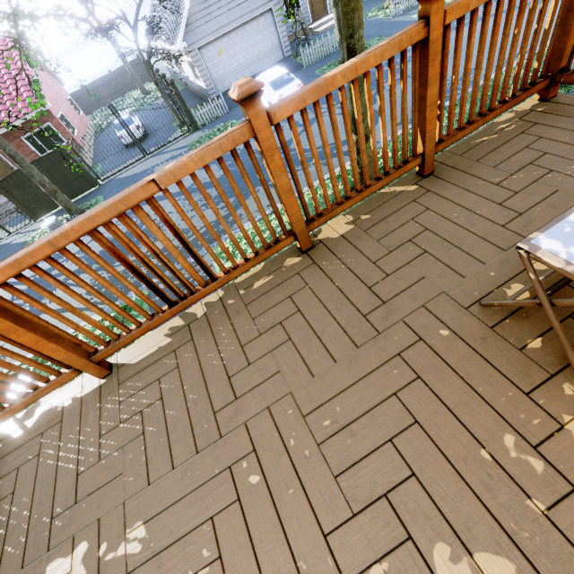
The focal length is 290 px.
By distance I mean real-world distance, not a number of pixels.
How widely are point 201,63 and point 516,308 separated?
21.2 m

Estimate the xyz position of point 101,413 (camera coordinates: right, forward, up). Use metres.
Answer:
(-1.18, 1.83, -0.81)

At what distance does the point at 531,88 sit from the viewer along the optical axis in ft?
7.00

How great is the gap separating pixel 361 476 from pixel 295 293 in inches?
42.1

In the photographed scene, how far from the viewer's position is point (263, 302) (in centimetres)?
196

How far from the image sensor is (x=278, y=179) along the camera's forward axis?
1685 mm

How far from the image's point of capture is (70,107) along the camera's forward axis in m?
22.9

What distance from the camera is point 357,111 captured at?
1674mm

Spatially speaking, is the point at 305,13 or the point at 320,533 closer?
the point at 320,533

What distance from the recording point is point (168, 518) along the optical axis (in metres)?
1.34

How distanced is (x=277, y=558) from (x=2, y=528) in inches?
63.6

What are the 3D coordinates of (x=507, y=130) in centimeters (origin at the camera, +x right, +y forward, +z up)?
(171, 223, 122)

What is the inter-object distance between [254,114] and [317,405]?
148 cm

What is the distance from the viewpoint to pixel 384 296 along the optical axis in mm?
1689

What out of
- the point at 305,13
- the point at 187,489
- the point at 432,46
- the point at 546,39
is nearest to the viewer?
the point at 187,489

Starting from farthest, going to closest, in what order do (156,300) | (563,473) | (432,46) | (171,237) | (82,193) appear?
(82,193) > (171,237) > (156,300) > (432,46) > (563,473)

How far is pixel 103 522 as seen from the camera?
1426 millimetres

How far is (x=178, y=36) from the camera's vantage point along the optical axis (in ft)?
51.9

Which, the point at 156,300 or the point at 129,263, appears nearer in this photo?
the point at 129,263

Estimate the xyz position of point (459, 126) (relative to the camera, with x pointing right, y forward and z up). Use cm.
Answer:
(125, 209, 117)

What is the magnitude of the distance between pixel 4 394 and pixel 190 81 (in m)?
22.6

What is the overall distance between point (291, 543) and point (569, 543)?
94 cm

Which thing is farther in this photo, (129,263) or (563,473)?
(129,263)
